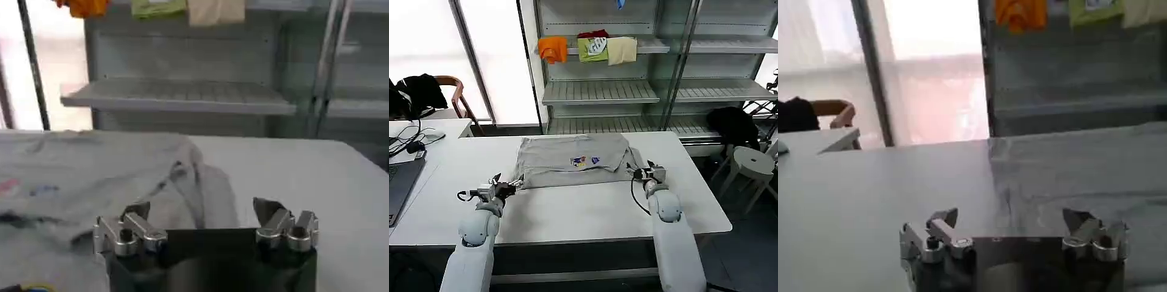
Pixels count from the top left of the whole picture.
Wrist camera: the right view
Need depth of point (x=1124, y=12) from the camera.
A: 88.5 cm
B: 63.0 cm
Answer:
A
Need depth of point (x=810, y=38) from the camera.
A: 164.0 cm
B: 109.0 cm
C: 72.5 cm
Answer:
A
Need depth of point (x=1143, y=169) from the camera.
A: 33.9 cm
B: 51.4 cm
Answer:
A
Need depth of the shirt seen at (x=1121, y=181) from the camera.
A: 31.5 cm
B: 16.4 cm
Answer:
A
Need depth of point (x=955, y=63) from the camera.
A: 99.6 cm
B: 249.1 cm
C: 157.5 cm
Answer:
C
Need depth of point (x=929, y=206) from the camera.
A: 32.4 cm
B: 8.4 cm
C: 63.7 cm
D: 16.5 cm
Answer:
A
camera to point (x=1027, y=124) distance pls
A: 141.0 cm
B: 70.9 cm
Answer:
A
